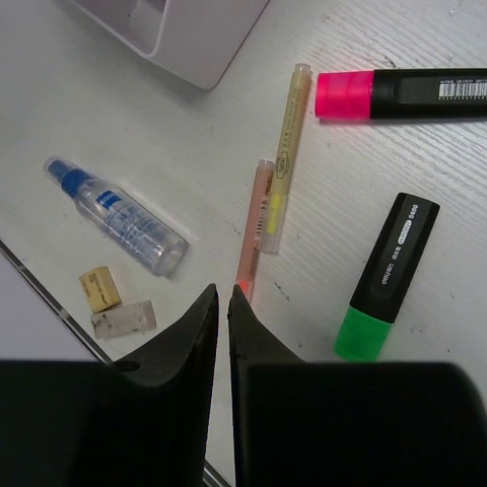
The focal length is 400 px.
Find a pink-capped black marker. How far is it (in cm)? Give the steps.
Location: (380, 93)
Edge pixels: (418, 70), (419, 118)
Span in the image = √((419 - 418)² + (118 - 70)²) = 48 px
Real span ≈ 2.6 cm
Distance from the camera = focal length · real span / span in the image = 400 · 2.6 / 48 = 21.7 cm
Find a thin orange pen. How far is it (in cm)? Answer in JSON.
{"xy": [251, 249], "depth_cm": 26.6}
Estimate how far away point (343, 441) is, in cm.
3.0
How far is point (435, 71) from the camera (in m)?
0.212
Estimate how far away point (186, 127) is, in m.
0.285
